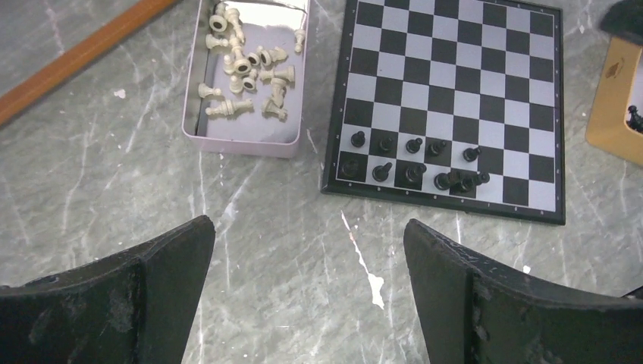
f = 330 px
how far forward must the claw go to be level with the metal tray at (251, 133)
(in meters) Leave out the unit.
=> 0.199
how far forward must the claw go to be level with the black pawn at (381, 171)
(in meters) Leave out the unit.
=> 0.150
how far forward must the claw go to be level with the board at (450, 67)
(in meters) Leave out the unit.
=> 0.275
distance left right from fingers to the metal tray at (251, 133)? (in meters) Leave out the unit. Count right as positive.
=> -0.075
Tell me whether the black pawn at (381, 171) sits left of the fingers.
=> nope
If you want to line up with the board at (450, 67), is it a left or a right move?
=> right
